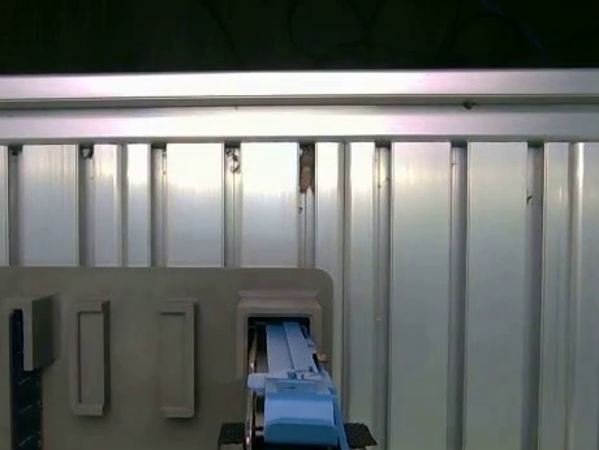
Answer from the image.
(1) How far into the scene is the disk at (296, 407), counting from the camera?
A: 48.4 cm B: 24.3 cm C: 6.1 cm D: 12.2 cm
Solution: D
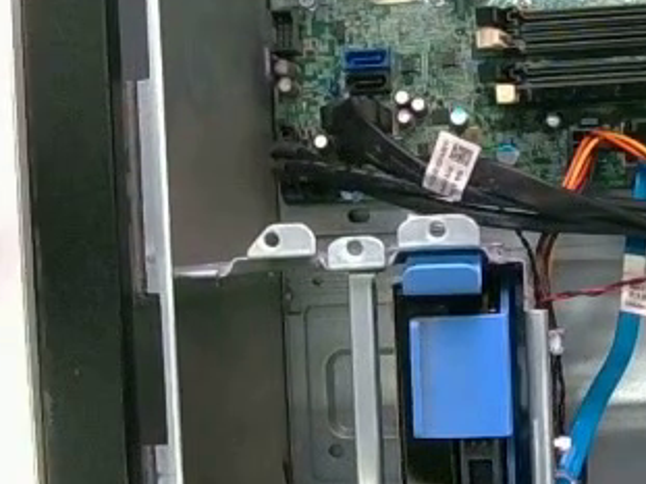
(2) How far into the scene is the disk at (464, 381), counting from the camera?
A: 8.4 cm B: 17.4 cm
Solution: B
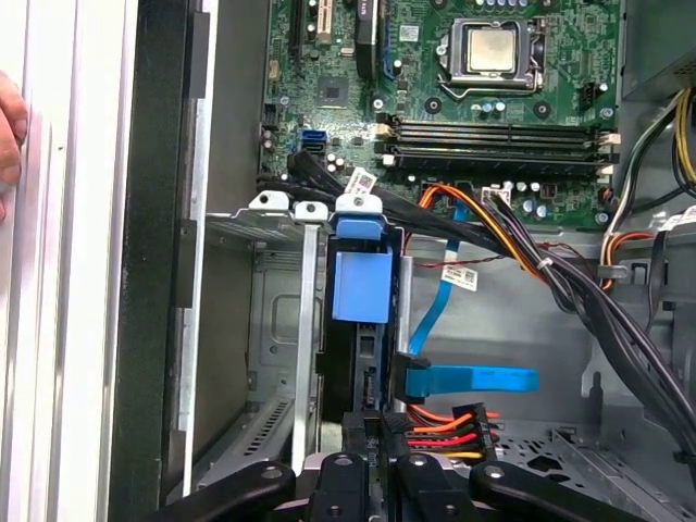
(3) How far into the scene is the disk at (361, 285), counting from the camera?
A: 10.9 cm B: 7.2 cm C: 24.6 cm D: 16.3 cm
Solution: D
